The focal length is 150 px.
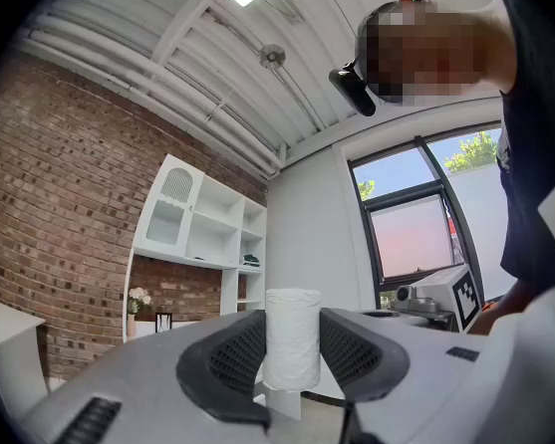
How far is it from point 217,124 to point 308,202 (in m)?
1.296

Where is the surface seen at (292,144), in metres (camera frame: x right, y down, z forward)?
(0.205, -1.140, 2.087)

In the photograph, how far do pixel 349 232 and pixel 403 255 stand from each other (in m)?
0.612

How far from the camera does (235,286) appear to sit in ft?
3.616

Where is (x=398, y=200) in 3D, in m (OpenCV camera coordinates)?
(1.229, -0.242, 1.270)

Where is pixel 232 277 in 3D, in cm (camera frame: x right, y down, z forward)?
(-37.0, 44.5, 115.9)

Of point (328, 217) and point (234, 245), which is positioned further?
point (328, 217)

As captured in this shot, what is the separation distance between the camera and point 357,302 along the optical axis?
0.998m

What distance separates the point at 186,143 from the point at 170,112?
1.193ft

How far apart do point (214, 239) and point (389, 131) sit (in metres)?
2.240

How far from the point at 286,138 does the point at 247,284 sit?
6.359 ft

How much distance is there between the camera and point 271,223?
6.258ft

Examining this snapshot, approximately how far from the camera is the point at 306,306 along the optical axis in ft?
0.298

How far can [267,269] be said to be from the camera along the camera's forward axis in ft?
5.442

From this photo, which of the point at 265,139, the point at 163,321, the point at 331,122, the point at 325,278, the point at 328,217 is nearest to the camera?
the point at 163,321

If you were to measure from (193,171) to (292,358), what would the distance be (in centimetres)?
127.8

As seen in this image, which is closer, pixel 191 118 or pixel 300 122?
pixel 191 118

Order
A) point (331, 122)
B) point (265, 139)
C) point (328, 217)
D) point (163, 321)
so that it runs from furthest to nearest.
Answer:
point (265, 139), point (331, 122), point (328, 217), point (163, 321)

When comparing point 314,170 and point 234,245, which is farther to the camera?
point 314,170

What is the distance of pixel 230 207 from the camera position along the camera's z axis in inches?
59.55

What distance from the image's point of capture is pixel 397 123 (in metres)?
1.267

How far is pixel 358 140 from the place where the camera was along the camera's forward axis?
155.4 cm

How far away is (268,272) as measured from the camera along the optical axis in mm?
1635
